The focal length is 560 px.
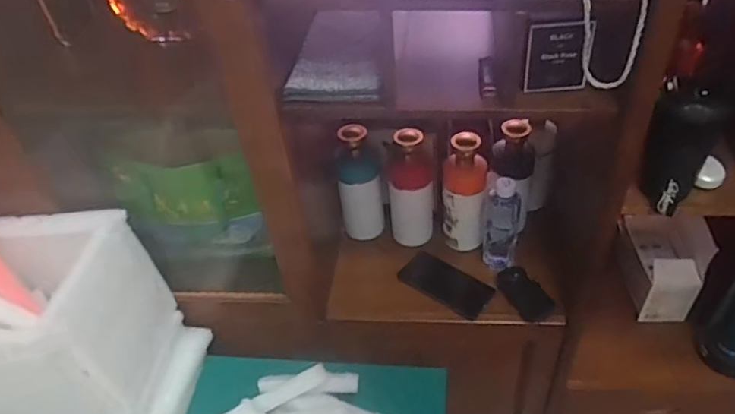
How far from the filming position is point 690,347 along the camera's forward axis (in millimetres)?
1054

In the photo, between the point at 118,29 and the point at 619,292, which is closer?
the point at 118,29

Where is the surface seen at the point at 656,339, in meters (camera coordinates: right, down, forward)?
(0.613, 0.280, 1.103)

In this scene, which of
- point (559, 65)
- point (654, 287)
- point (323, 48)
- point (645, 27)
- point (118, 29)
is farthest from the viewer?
point (654, 287)

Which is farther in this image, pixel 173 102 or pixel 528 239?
pixel 528 239

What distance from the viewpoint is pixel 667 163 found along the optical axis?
0.66 m

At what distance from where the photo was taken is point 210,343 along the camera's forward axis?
3.167 feet

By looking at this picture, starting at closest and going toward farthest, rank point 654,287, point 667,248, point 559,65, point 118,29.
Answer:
point 559,65 < point 118,29 < point 654,287 < point 667,248

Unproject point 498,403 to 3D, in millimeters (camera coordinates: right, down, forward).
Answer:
(362, 541, 1471)

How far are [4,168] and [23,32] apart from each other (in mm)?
193

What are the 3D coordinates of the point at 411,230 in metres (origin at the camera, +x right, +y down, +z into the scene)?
(0.083, 0.044, 1.014)

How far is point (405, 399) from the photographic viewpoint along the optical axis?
92.3cm

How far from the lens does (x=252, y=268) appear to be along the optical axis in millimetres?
1116

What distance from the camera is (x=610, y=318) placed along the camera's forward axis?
3.785ft

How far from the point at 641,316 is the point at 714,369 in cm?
16.7

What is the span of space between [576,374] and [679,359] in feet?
0.77

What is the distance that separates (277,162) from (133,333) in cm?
31.7

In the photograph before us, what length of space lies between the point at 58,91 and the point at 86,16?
0.12m

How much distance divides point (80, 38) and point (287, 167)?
1.245 feet

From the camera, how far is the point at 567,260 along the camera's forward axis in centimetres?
106.9

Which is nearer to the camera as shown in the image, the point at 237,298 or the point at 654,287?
the point at 237,298

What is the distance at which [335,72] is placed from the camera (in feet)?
2.30

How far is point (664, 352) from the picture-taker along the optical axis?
1.10m
